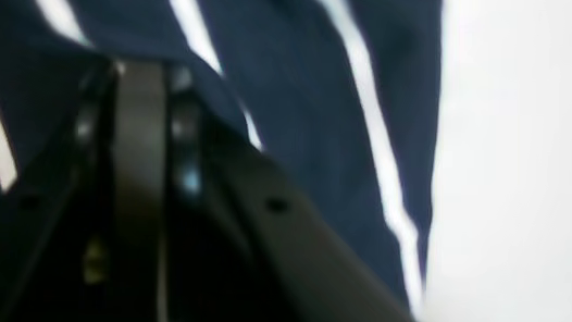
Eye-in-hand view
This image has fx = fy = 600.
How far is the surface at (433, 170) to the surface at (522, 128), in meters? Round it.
0.02 meters
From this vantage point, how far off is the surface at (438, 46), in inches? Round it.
5 inches
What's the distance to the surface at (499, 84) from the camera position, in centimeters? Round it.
14 centimeters
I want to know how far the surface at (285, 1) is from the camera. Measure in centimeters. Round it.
13 centimeters
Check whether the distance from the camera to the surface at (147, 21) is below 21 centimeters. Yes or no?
yes
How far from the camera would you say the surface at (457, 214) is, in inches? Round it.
6 inches
